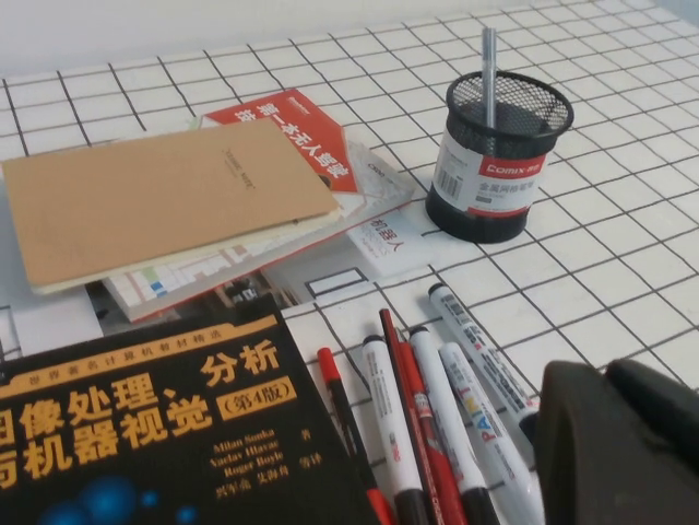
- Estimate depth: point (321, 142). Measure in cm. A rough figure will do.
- 55 centimetres.
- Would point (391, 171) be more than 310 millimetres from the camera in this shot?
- Yes.
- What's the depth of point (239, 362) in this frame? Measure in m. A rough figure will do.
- 0.37 metres.
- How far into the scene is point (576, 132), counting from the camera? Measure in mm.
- 638 millimetres.
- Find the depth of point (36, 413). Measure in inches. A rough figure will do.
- 13 inches.
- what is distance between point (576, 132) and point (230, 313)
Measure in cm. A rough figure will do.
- 41 centimetres.
